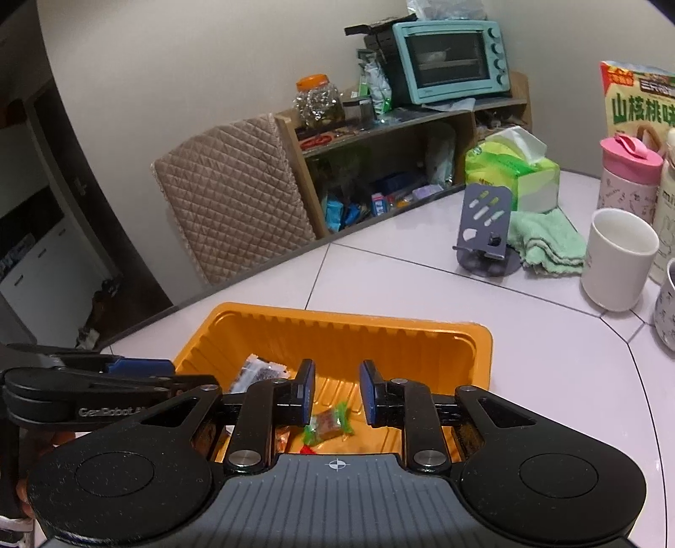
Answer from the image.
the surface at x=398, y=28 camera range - 701 millimeters
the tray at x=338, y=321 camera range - 259 millimeters
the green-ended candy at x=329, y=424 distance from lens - 241 millimeters
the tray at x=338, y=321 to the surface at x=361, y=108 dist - 818 millimeters
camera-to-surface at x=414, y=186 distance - 1147 millimeters
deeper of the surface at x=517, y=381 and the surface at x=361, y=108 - the surface at x=361, y=108
